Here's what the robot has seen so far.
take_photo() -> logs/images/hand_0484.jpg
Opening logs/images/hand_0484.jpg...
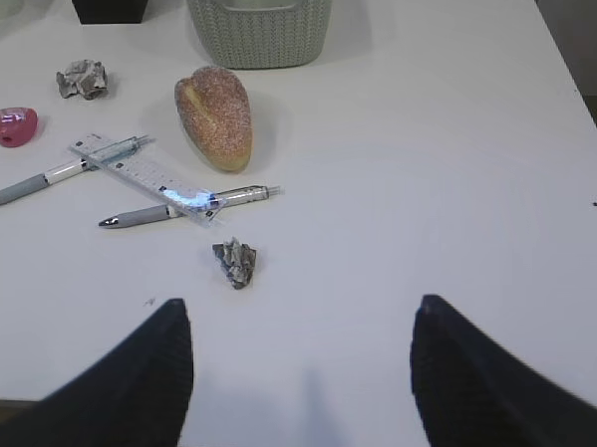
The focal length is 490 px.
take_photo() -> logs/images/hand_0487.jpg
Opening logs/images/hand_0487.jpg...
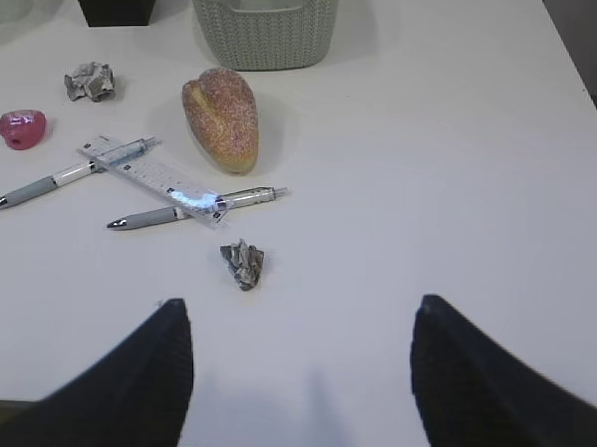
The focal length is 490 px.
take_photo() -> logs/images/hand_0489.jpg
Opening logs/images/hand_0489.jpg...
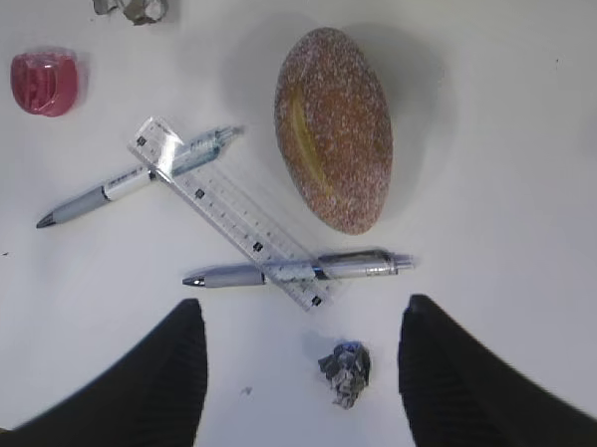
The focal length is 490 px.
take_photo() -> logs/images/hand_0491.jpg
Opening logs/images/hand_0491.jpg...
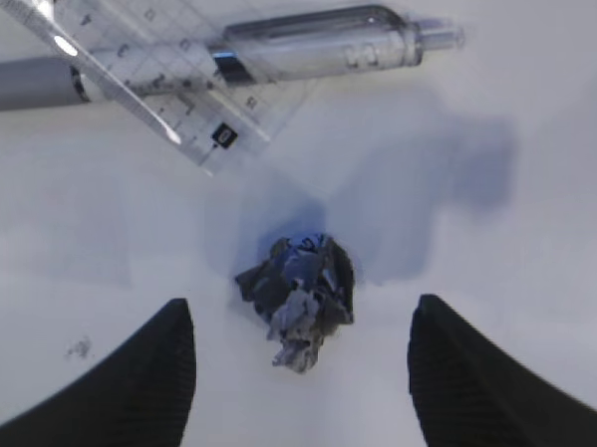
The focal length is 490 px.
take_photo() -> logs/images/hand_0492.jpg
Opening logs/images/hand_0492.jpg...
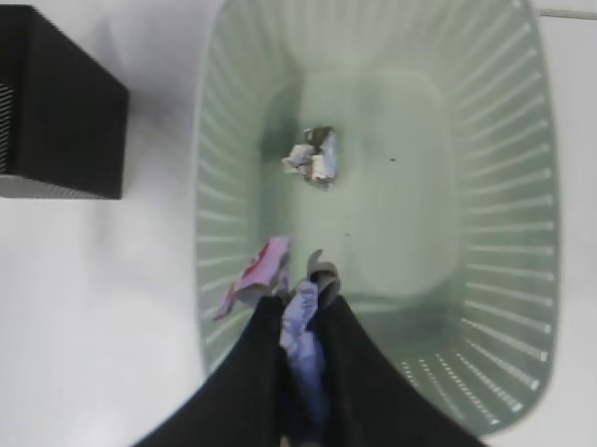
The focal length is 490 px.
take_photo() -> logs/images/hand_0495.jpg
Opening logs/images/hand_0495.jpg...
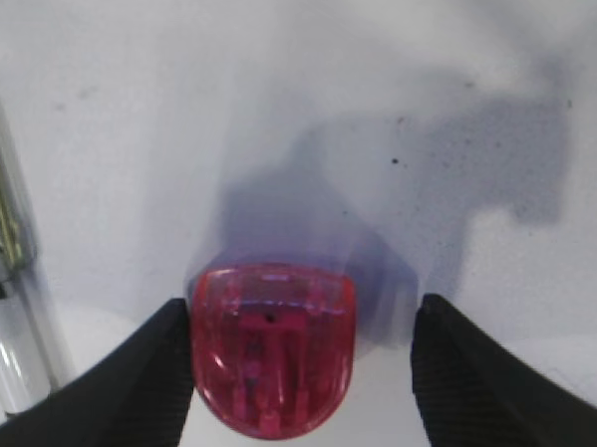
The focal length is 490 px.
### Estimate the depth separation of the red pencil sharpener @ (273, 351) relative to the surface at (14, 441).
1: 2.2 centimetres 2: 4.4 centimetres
2

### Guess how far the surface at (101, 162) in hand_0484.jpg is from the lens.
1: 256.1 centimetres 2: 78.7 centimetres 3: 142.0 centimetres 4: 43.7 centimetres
4

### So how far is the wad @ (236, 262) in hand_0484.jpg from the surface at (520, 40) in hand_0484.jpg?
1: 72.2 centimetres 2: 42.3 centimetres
2

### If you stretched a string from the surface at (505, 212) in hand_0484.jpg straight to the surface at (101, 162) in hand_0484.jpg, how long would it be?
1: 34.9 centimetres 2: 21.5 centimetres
1

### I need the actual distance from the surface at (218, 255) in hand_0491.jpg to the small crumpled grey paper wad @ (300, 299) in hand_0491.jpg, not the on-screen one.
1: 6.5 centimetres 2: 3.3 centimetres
2

